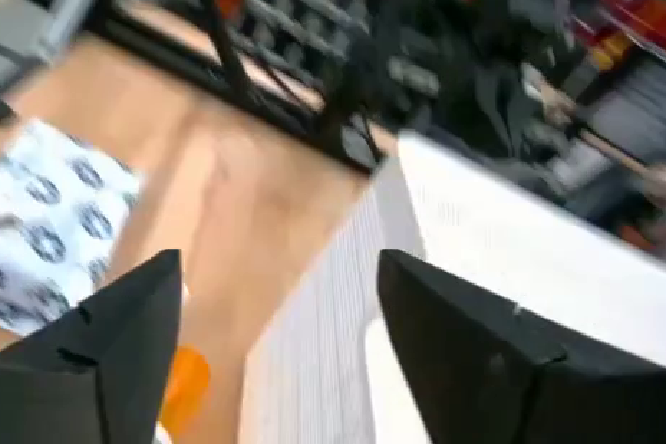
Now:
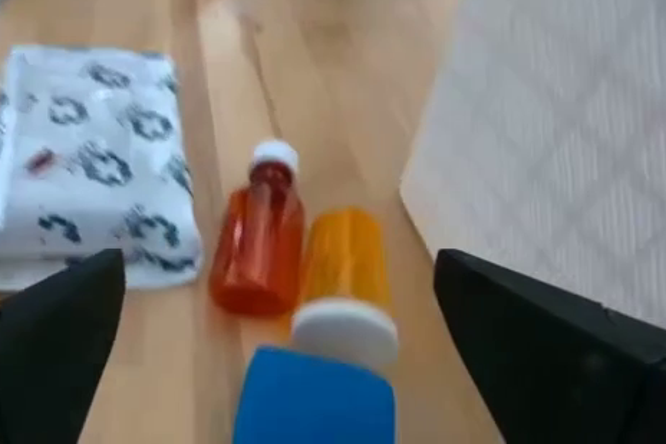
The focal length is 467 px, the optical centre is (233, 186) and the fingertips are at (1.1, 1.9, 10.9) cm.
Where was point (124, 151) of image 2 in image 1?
[66, 237]
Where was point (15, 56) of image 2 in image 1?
[31, 129]
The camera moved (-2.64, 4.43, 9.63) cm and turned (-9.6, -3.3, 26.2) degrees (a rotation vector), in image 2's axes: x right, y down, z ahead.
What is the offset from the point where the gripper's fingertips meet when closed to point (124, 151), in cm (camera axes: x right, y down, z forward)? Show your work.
Same point in image 1: (66, 237)
Lens distortion: small
Corrected for the turn = (66, 237) rotated by (9.6, 3.3, -26.2) degrees = (118, 221)
Shift in y = 221 - 151 = 70 px
Pixels from centre = 221 - 186 = 35 px
Depth = (focal length × move down - pixels from centre × move ahead) / shift = (467 × 4.43 - 35 × 9.63) / 70 = (2068.81 - 337.05) / 70 = 1731.76 / 70 = 24.7 cm
Right of the camera = (x - centre x) × depth / focal length = (124 - 233) × 24.7 / 467 = -5.8 cm
Down from the camera = (y - centre y) × depth / focal length = (151 - 186) × 24.7 / 467 = -1.9 cm
Offset = (right, down, depth) - fingertips = (-5.8, -1.9, 24.7) - (1.1, 1.9, 10.9) = (-6.9, -3.8, 13.8) cm
If I closed now, would that point be between the fingertips? no
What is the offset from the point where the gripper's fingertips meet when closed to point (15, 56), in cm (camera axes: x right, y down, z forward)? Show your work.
Same point in image 1: (31, 129)
Lens distortion: small
Corrected for the turn = (31, 129) rotated by (9.6, 3.3, -26.2) degrees = (36, 142)
Shift in y = 142 - 56 = 86 px
Pixels from centre = 142 - 186 = -44 px
Depth = (focal length × move down - pixels from centre × move ahead) / shift = (467 × 4.43 - (-44) × 9.63) / 86 = (2068.81 - (-423.72)) / 86 = 2492.53 / 86 = 29.0 cm
Right of the camera ≈ -13.7 cm
Down from the camera ≈ -8.1 cm
Offset = (right, down, depth) - fingertips = (-13.7, -8.1, 29.0) - (1.1, 1.9, 10.9) = (-14.8, -10.0, 18.1) cm
If I closed now, would that point be between the fingertips? no
